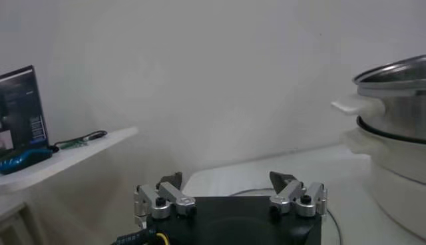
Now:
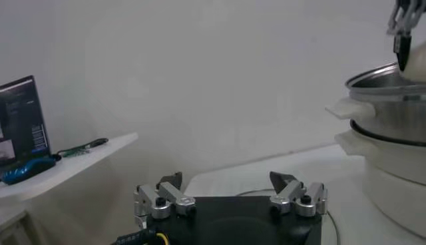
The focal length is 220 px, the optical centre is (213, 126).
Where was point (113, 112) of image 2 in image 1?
[113, 106]
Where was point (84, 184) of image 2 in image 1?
[83, 177]
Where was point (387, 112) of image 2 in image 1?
[397, 108]
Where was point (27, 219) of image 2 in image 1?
[26, 211]
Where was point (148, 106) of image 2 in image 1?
[149, 100]
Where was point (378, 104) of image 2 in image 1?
[388, 99]
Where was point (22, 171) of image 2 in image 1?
[17, 161]
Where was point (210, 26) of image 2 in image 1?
[214, 19]
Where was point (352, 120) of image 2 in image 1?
[359, 117]
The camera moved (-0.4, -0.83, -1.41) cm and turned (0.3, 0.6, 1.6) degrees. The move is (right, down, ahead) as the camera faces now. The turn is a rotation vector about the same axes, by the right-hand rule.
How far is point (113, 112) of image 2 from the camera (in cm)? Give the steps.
Match in image 1: (113, 106)
Lens distortion: small
Corrected for the turn = (113, 106) rotated by (-0.3, -0.6, -1.6) degrees = (110, 110)
Shift in x = 110 - 113 = -3 px, too small to triangulate
Depth by eye ≈ 79.5 cm
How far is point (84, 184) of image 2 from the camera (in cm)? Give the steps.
Match in image 1: (83, 177)
Lens distortion: small
Corrected for the turn = (83, 177) rotated by (-0.3, -0.6, -1.6) degrees = (81, 182)
Shift in x = 81 - 84 = -3 px, too small to triangulate
Depth by eye ≈ 89.8 cm
